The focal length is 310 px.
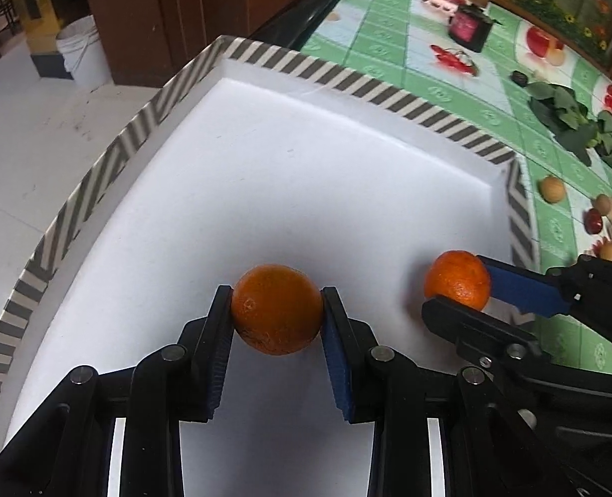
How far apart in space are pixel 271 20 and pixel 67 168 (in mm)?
1224

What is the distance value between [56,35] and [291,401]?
1972 millimetres

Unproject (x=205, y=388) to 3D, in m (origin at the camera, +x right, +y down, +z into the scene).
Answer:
(-0.025, 0.036, 0.071)

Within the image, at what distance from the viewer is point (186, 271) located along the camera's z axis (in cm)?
13.9

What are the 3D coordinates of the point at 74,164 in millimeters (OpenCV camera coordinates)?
(-994, -351, 1026)

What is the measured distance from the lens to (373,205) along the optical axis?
0.175 meters

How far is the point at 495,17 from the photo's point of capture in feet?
1.086

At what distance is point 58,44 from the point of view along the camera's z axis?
934 millimetres

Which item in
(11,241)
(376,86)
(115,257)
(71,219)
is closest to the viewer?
(71,219)

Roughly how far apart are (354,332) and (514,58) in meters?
0.530

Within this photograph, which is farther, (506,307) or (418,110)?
(418,110)

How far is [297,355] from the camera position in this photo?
0.441 feet

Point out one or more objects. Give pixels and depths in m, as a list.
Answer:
- white tray (279, 157): 0.176 m
- green checked tablecloth (385, 26): 0.308 m

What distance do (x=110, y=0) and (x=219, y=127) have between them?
1370mm

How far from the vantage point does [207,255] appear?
0.475ft

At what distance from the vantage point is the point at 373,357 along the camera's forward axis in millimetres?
81

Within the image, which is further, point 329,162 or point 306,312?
point 329,162

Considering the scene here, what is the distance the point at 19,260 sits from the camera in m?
0.818
